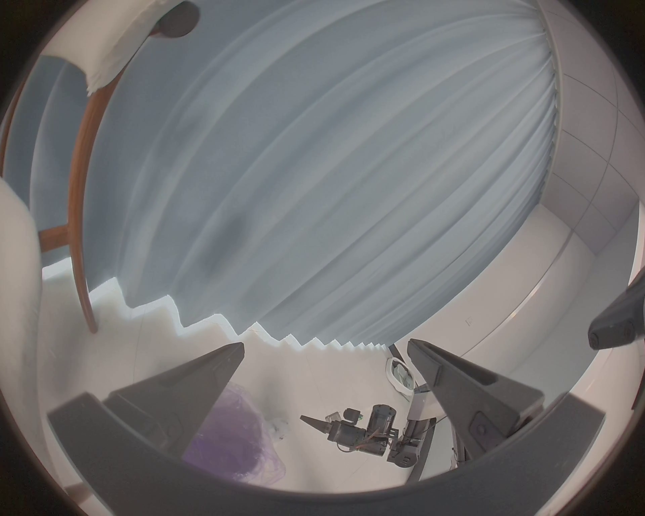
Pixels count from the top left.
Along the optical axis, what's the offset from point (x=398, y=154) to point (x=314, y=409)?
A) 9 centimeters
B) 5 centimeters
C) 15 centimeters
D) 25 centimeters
D
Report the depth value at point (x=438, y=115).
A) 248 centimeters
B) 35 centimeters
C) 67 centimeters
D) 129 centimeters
B
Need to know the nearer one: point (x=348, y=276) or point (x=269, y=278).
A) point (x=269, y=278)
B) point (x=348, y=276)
A
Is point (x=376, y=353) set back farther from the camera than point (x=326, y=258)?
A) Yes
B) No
A
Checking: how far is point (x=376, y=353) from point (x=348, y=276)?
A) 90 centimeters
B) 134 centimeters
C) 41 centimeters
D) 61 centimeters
B
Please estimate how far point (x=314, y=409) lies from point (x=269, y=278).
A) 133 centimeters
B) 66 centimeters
B
